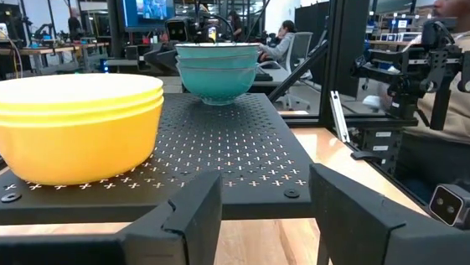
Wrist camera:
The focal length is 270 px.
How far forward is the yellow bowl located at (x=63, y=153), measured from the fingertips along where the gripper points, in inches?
2.1 in

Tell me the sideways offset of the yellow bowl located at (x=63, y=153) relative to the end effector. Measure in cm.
11.7 cm left

